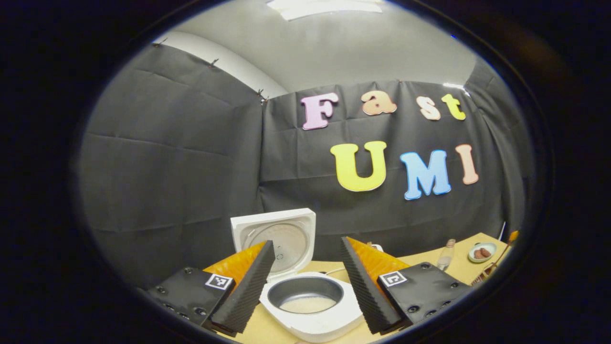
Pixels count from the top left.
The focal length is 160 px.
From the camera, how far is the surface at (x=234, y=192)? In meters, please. I'd say 0.877 m.
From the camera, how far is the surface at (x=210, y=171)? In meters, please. I'd say 0.726 m.
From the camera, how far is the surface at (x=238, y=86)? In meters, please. I'd say 0.960 m.
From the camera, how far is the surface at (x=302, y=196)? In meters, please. I'd say 0.983 m.
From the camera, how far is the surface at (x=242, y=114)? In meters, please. I'd say 1.009 m.
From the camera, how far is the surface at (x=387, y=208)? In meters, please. I'd say 0.802 m.
